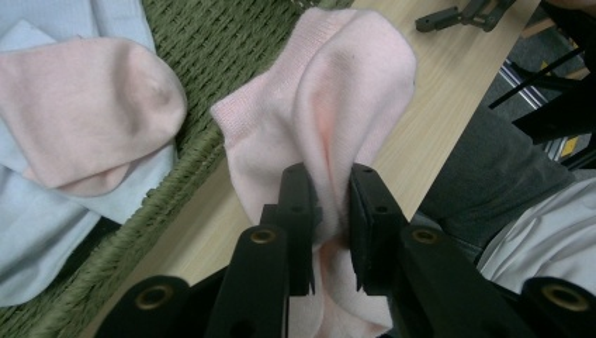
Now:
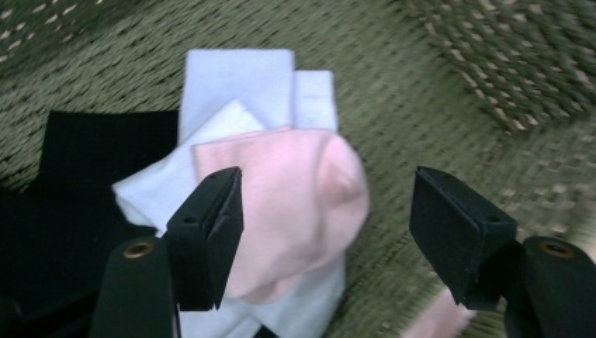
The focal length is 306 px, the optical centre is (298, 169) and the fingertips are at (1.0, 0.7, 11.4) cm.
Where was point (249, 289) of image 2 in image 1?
[67, 180]
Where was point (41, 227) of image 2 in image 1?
out of view
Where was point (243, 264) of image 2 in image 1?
[57, 159]
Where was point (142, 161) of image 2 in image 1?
out of view
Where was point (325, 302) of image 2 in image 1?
[154, 185]
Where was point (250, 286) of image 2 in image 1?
[68, 178]
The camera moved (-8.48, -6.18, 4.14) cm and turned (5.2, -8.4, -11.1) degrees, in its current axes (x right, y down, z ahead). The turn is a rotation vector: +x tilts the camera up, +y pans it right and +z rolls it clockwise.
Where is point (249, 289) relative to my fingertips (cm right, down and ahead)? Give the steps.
In image 1: (67, 180)
Lens distortion: small
With the camera's turn undone = (67, 180) rotated by (-5.2, 8.4, 11.1) degrees = (130, 169)
Disparity in y = 169 - 289 = -120 px
Pixels from centre = 169 - 169 = 0 px
Depth = (focal length * move down - pixels from centre * move ahead) / disparity = (306 * (-6.18) - 0 * 4.14) / (-120) = (-1891.08 - 0) / (-120) = -1891.08 / (-120) = 15.8 cm
Right of the camera = (x - centre x) * depth / focal length = (249 - 298) * 15.8 / 306 = -2.5 cm
Down from the camera = (y - centre y) * depth / focal length = (289 - 169) * 15.8 / 306 = 6.2 cm
Offset = (right, down, depth) - fingertips = (-2.5, 6.2, 15.8) - (1.0, 0.7, 11.4) = (-3.5, 5.5, 4.4) cm
Between the fingers? no
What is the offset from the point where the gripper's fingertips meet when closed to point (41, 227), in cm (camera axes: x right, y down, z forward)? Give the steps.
In image 1: out of view, so can't triangulate
Depth: about 15.6 cm
Right of the camera = (x - centre x) * depth / focal length = (41 - 298) * 15.6 / 306 = -13.1 cm
Down from the camera = (y - centre y) * depth / focal length = (227 - 169) * 15.6 / 306 = 3.0 cm
Offset = (right, down, depth) - fingertips = (-13.1, 3.0, 15.6) - (1.0, 0.7, 11.4) = (-14.1, 2.3, 4.2) cm
Between the fingers? no
